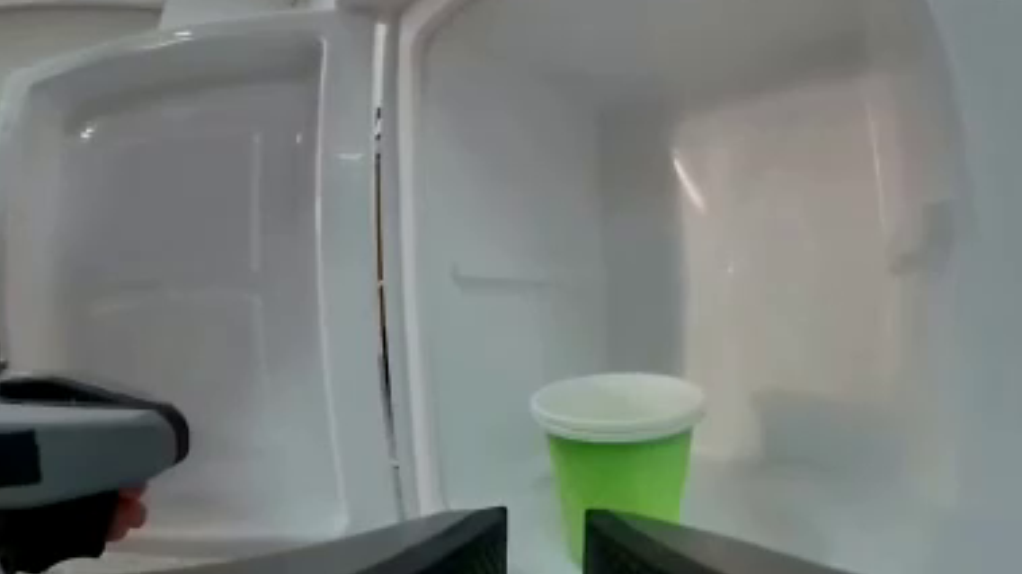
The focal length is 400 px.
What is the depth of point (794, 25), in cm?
18.9
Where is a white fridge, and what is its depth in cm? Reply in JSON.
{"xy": [702, 66], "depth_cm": 24.4}
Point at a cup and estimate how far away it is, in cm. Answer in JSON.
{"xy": [618, 435], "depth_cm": 14.4}
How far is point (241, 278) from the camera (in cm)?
22.9
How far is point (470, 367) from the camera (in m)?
0.238
